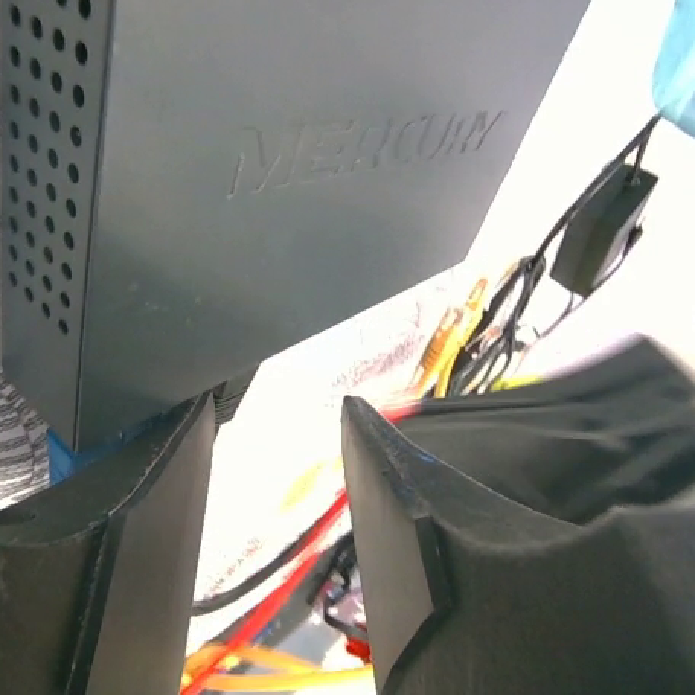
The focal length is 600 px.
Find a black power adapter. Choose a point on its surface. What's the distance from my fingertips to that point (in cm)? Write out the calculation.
Where the fingertips would meet: at (275, 407), depth ~ 14.9 cm
Black power adapter: at (599, 233), depth ~ 44.6 cm
Forward = object depth - fingertip depth = 44.6 - 14.9 = 29.7 cm
Right of the fingertips ~ 24.1 cm
Down from the fingertips ~ -9.4 cm
Straight-line distance = sqrt(forward**2 + right**2 + down**2) = sqrt(29.7**2 + 24.1**2 + (-9.4)**2) = 39.4 cm
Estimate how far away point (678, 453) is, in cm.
23.1
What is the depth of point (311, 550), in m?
0.398
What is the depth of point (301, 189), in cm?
11.0
